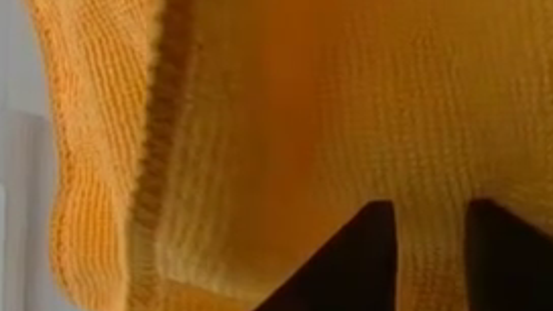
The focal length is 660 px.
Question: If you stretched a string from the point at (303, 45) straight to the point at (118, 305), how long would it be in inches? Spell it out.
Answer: three inches

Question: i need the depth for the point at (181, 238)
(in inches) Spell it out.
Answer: five inches

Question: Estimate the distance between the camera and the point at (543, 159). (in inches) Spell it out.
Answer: four inches

